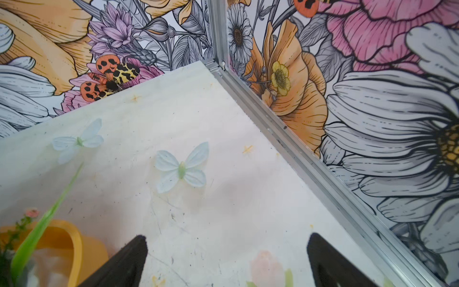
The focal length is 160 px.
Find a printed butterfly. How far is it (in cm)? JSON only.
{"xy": [120, 72], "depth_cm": 42.3}
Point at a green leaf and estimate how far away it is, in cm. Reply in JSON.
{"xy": [289, 276], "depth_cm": 19.8}
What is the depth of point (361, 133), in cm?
23.2
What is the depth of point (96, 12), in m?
0.330
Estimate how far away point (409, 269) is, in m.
0.219
